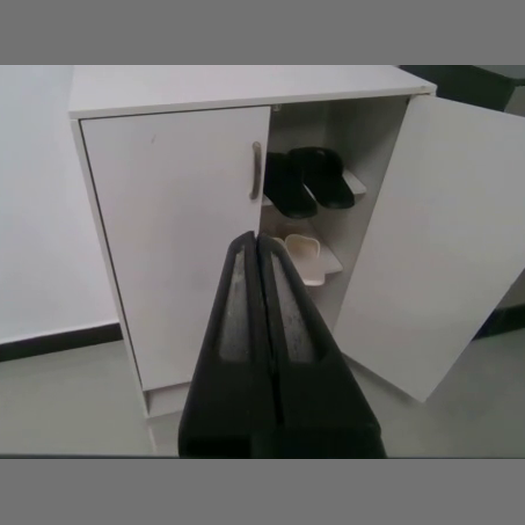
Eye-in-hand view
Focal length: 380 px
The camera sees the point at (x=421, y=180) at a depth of 26.2 in.
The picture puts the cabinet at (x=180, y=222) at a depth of 23.1 in.
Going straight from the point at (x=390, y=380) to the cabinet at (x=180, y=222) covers 26.1 in.
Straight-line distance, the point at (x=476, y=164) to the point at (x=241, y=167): 14.0 in.
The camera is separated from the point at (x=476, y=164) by 23.9 in.
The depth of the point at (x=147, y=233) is 22.6 in.
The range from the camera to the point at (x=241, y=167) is 22.1 in.
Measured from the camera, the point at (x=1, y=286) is 34.7 in away.
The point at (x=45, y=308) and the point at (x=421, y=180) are 36.9 in apart.
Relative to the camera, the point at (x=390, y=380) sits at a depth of 37.3 in.
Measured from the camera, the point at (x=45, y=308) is 38.1 in away.
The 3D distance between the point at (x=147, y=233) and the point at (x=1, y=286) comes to 22.4 in.
